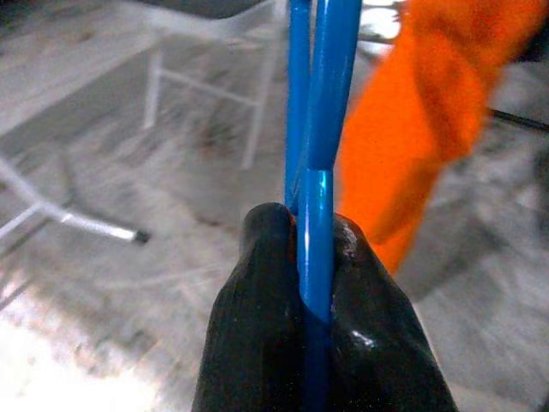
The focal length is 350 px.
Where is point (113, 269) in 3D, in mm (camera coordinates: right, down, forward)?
(-395, 155, 833)

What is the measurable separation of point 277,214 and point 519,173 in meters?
1.145

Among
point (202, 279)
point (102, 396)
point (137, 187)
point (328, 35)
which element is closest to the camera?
point (328, 35)

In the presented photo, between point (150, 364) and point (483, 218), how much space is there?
2.836 ft

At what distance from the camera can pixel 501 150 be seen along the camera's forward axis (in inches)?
41.26

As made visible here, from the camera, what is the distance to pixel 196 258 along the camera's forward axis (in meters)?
0.840

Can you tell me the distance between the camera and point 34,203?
781 mm

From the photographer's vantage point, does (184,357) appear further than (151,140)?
No

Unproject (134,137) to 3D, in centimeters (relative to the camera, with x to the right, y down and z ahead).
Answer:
(-47.0, -22.2, 113.3)

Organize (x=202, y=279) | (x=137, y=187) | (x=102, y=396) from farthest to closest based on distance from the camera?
(x=137, y=187) > (x=202, y=279) > (x=102, y=396)

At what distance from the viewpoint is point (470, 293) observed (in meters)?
0.787

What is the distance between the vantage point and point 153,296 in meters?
0.786

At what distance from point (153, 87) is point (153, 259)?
1.881 ft

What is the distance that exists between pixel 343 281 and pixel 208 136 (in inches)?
43.66

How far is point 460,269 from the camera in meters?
0.824

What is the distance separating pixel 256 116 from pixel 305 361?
92.2 centimetres

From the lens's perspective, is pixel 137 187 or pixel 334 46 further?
pixel 137 187

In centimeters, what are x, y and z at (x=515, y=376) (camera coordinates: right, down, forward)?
(45.9, 32.9, 66.7)

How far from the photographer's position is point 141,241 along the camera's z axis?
86.8cm

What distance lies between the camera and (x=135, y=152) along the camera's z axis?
3.557 feet

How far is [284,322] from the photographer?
57 millimetres

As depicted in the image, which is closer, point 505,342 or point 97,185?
point 505,342

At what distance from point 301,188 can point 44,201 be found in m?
0.897
